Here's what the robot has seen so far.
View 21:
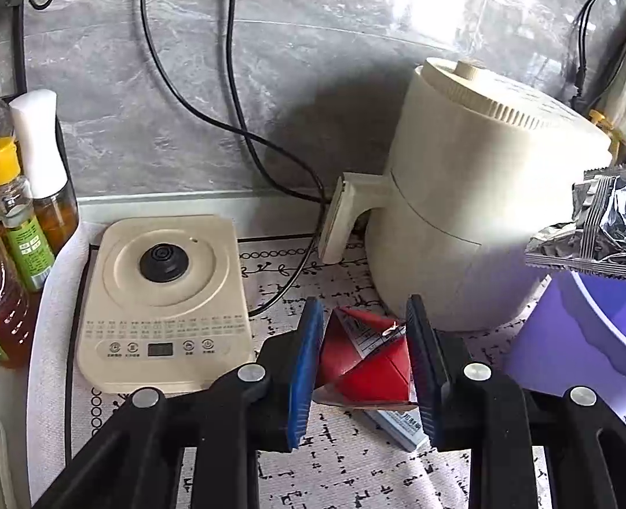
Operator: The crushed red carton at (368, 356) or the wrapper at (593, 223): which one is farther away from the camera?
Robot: the wrapper
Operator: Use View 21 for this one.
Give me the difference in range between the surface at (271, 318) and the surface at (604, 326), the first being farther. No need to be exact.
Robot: around 19 centimeters
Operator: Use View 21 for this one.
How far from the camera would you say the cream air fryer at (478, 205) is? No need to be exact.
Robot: around 26 centimeters
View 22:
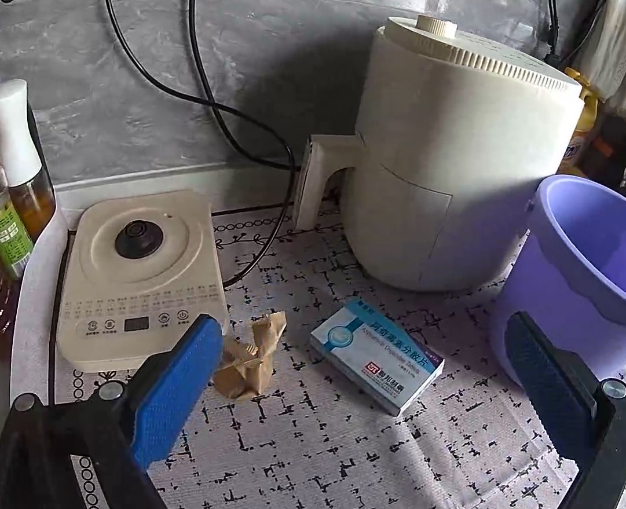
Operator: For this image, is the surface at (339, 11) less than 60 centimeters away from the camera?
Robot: yes
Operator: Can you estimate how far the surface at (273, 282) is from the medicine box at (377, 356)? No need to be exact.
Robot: around 14 centimeters
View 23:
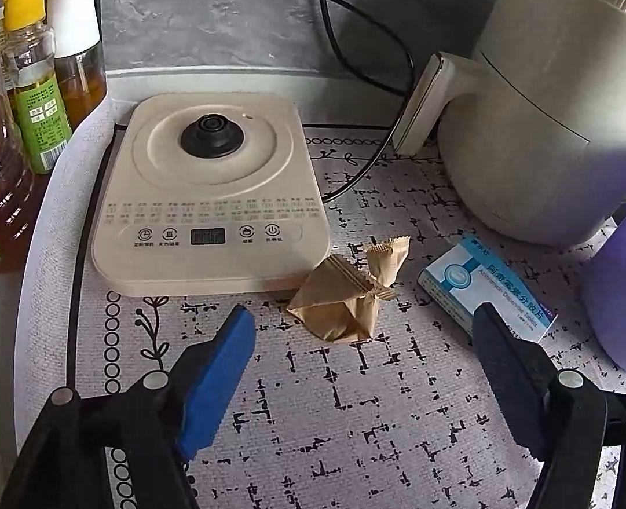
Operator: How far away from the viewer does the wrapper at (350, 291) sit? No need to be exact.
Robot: around 20 centimeters
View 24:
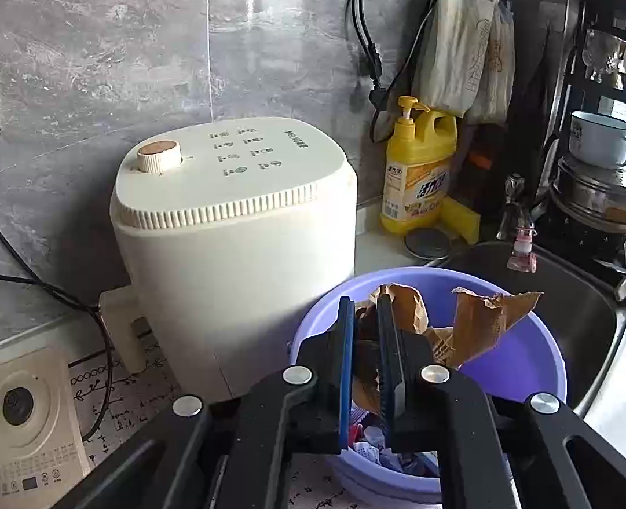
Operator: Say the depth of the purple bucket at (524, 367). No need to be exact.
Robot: around 24 centimeters
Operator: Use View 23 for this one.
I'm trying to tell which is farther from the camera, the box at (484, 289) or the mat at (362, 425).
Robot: the box
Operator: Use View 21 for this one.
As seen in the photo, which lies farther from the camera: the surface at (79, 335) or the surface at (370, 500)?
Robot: the surface at (79, 335)
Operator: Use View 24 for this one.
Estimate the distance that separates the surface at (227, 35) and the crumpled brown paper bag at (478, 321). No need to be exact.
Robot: around 39 centimeters
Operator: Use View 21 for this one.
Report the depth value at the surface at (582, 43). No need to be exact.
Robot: around 37 centimeters
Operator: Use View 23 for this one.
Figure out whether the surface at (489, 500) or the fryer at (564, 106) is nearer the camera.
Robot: the surface at (489, 500)
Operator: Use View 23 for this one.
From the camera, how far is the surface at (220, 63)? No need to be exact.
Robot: around 33 centimeters
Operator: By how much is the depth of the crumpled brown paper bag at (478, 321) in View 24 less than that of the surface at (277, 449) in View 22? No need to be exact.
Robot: 12 centimeters
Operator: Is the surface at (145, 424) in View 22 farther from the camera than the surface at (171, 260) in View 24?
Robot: no
